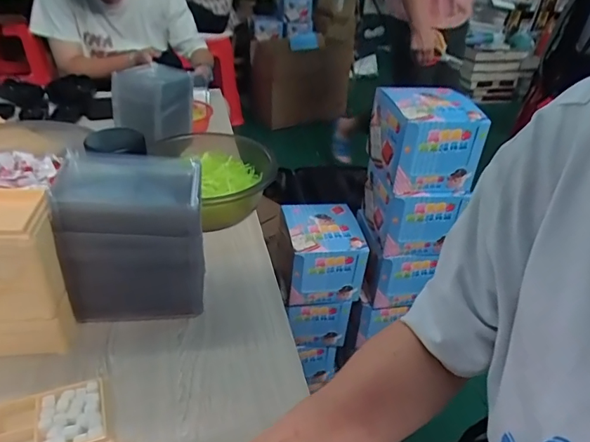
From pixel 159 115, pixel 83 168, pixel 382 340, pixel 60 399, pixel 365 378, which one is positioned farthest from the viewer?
pixel 159 115

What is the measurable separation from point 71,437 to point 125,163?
0.912 ft

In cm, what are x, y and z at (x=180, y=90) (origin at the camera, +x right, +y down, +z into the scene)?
(-21.0, -23.9, 85.0)

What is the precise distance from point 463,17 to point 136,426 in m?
2.19

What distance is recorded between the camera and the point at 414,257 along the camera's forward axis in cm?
89.9

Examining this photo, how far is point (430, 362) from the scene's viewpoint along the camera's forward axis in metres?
0.39

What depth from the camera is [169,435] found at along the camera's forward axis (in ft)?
1.41

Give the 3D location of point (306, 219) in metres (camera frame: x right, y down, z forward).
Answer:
(0.024, -0.002, 0.962)

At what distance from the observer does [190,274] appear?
20.32 inches

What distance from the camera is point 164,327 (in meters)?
0.54

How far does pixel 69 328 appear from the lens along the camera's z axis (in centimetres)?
53.3

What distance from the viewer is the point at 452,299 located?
0.35 metres

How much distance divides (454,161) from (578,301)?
60.6cm

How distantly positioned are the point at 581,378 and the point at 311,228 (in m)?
0.71

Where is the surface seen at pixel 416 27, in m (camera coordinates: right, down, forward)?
(0.485, -0.774, 1.862)

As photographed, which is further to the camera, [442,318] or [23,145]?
[23,145]

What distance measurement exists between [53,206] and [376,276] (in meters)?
0.64

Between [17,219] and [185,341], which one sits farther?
[185,341]

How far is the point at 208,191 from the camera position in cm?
71.6

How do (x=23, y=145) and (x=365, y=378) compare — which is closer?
(x=365, y=378)

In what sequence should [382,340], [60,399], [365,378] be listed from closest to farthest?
1. [365,378]
2. [382,340]
3. [60,399]

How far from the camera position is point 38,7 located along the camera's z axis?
4.539ft

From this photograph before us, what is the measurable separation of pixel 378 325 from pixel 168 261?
0.62 meters
